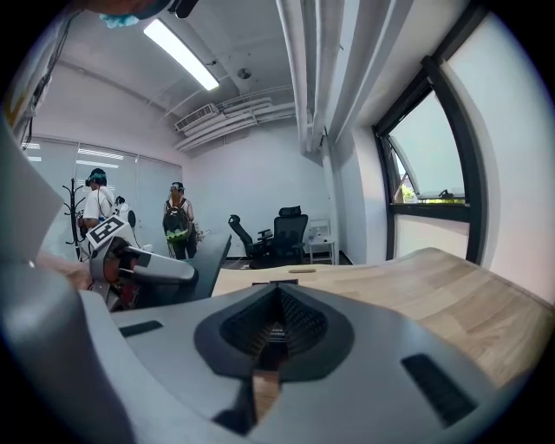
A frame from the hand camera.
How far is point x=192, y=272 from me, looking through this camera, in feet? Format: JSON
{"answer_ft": 0.5}
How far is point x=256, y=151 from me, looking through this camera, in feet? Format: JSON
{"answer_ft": 7.6}
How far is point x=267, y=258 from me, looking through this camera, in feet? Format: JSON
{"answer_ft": 5.3}
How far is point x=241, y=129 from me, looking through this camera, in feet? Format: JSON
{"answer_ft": 7.7}
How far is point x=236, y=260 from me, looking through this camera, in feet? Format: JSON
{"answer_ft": 8.2}
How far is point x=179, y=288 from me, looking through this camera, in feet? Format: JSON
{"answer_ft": 0.4}
